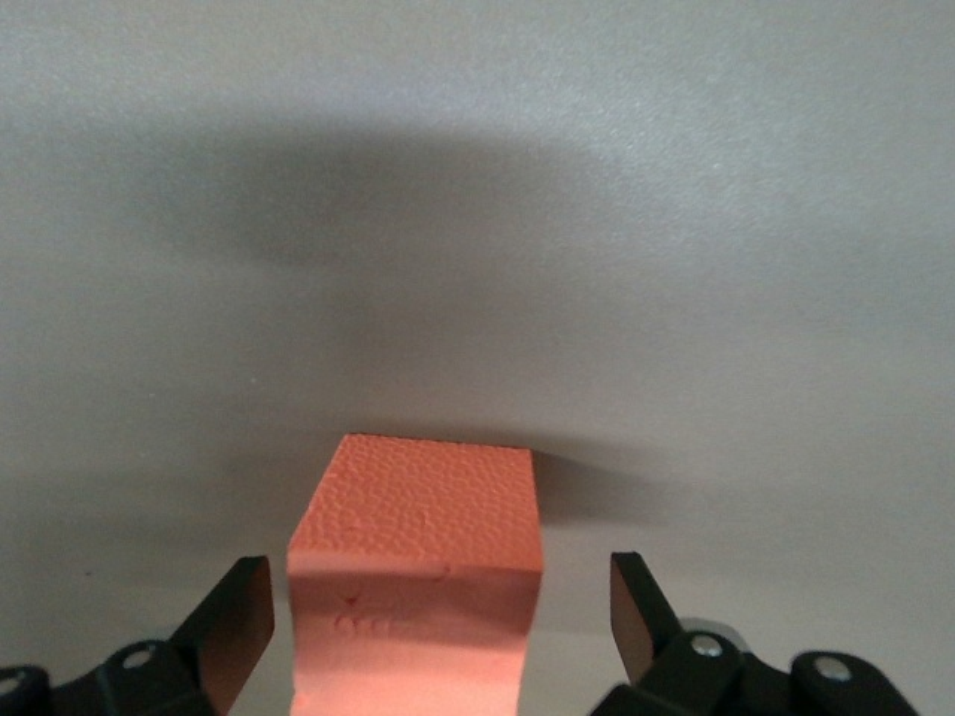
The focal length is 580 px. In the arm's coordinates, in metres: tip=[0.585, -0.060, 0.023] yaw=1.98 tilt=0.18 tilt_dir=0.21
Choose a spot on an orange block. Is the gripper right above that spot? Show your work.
Orange block: at (420, 576)
Where the gripper would land: (443, 570)
Error right in the image: about -0.002 m
Error up in the image: about 0.021 m
Image right, in the arm's axes = (cos(yaw), sin(yaw)) = (cos(1.98), sin(1.98)) = (-0.398, 0.917)
Image up, in the arm's axes = (-sin(yaw), cos(yaw)) = (-0.917, -0.398)
Move = error right * image right + error up * image up = -0.002 * (-0.398, 0.917) + 0.021 * (-0.917, -0.398) = (-0.018, -0.010) m
Goal = tip + move = (0.585, -0.060) + (-0.018, -0.010) = (0.567, -0.070) m
Distance to move = sqrt((-0.018)^2 + (-0.010)^2) = 0.021 m
Lined up (within 0.02 m)? 0.021 >= 0.02, so no
